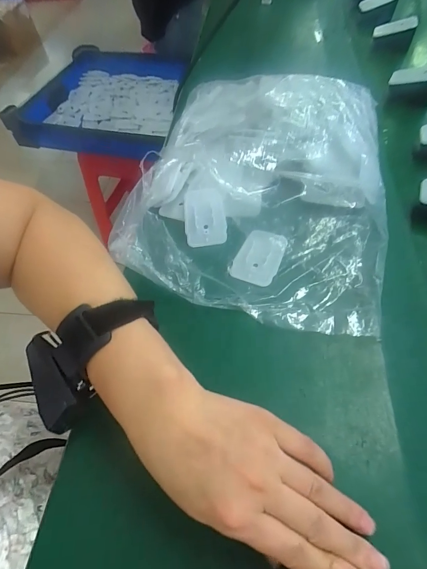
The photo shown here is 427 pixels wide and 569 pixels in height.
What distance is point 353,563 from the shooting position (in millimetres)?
184

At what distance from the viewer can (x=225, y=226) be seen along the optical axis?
0.364 m

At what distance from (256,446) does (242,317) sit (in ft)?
0.437

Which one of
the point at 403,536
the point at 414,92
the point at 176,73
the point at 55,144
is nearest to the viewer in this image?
the point at 403,536

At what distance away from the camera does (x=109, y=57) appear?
3.545 ft

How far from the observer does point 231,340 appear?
11.97 inches

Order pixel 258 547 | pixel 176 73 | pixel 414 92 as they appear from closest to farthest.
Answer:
pixel 258 547 < pixel 414 92 < pixel 176 73

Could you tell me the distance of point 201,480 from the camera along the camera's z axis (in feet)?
0.593

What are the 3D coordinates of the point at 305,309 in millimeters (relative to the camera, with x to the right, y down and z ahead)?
(84, 22, 302)

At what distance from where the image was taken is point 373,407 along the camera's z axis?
0.826ft

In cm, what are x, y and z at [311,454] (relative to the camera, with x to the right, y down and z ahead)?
(6.1, 10.6, 20.6)

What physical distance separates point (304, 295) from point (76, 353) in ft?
0.658

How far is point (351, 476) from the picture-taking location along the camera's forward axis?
23.1cm

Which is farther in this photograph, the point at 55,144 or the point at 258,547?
the point at 55,144

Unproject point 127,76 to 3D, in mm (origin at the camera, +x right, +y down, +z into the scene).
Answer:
(-260, -633, 1004)

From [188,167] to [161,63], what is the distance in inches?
30.93

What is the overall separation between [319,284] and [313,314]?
0.108 ft

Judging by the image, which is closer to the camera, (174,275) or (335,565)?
(335,565)

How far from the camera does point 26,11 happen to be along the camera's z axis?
1.946 m

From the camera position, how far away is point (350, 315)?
0.285m

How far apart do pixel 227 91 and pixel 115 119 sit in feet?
2.051

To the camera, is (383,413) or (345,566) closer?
(345,566)

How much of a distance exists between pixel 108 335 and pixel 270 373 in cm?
14.2
